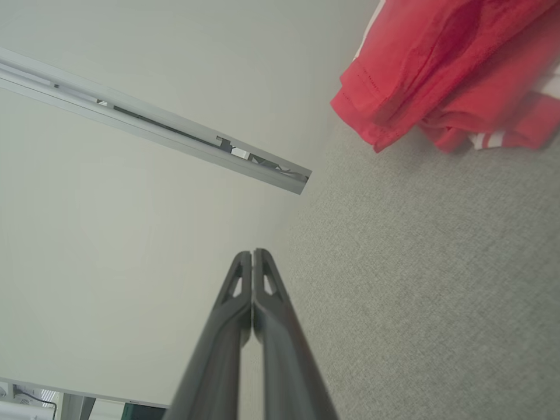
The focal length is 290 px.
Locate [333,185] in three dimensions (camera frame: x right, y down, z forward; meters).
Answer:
(0.062, -0.028, 0.350)

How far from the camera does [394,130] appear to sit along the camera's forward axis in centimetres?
21.1

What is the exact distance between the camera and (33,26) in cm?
51.5

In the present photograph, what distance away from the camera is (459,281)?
17.2 cm

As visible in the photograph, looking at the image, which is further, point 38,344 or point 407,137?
point 38,344

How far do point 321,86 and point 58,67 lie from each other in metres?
0.547

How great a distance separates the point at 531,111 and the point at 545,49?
0.098ft

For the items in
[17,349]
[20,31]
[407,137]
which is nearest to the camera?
[407,137]

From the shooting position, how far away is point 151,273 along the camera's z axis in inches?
30.29

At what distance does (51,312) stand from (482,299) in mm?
1008

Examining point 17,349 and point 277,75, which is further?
point 17,349

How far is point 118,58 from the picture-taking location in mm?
579

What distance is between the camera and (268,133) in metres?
0.683

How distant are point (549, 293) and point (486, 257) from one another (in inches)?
1.34

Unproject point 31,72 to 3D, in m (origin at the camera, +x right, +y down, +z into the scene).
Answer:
(-0.502, -0.281, 0.541)

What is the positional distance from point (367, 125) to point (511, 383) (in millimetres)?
173

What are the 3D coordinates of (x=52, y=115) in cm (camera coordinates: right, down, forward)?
(-49.5, -20.7, 58.5)

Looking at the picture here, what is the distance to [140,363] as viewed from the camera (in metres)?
0.858

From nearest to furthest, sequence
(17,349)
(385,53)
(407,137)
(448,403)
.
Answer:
(448,403), (385,53), (407,137), (17,349)

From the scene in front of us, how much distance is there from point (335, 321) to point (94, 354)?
93.0 cm

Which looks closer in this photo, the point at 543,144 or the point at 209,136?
the point at 543,144

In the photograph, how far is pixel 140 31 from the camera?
56.6 cm

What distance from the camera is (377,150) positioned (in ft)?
0.720
